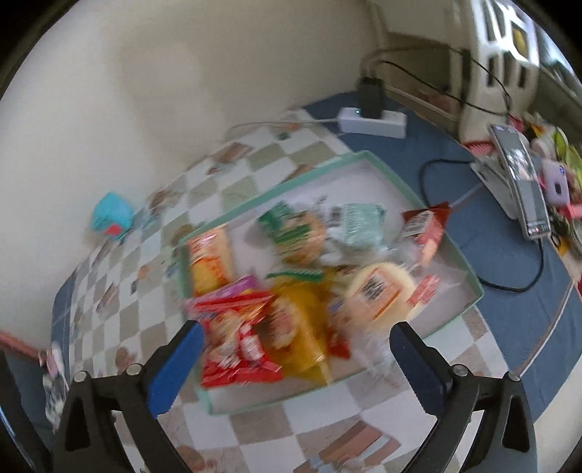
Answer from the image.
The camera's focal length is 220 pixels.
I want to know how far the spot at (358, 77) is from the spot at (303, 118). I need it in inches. ~8.6 in
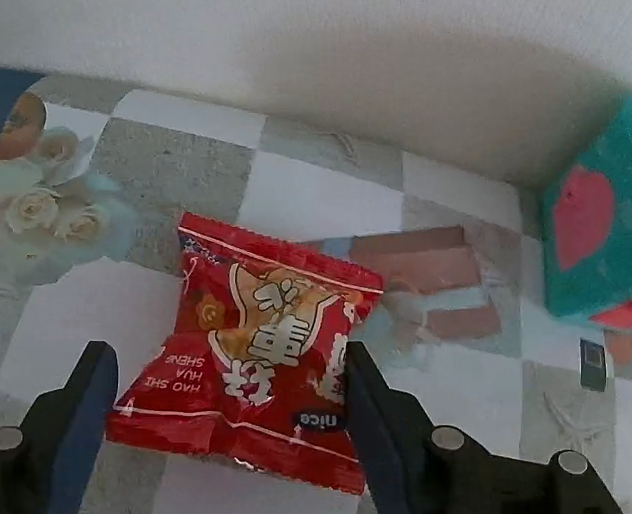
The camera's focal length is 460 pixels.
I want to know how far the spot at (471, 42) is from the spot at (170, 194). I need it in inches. ~5.4 in
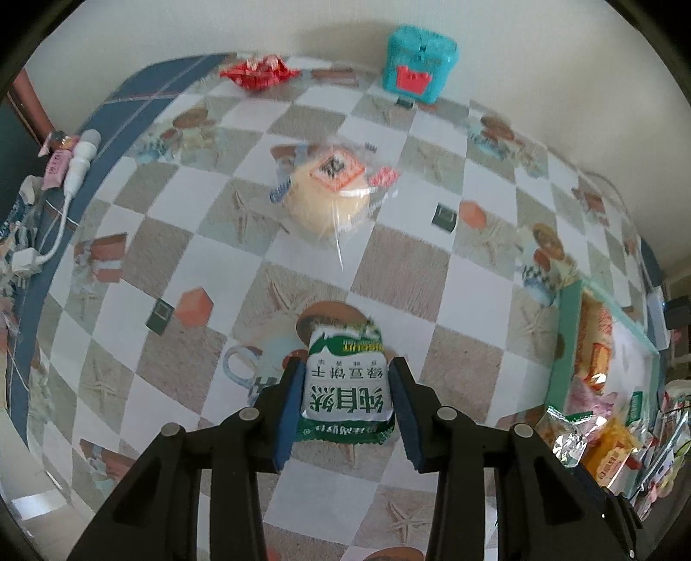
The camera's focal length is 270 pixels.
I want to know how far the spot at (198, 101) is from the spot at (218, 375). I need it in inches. ~13.0 in
